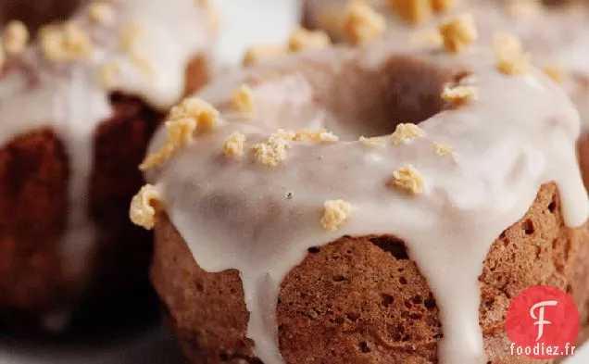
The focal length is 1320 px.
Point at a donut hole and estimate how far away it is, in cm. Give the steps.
Location: (382, 96)
Opposite edges: (319, 104), (463, 72)
Apparent size = √((463 - 319)² + (104 - 72)²) = 148 px
Actual size ≈ 2.5 cm
Depth = focal length × actual size / apparent size = 1320 × 2.5 / 148 = 22.3 cm
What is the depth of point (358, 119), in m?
0.224
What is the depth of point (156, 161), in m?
0.207
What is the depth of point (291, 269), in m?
0.189
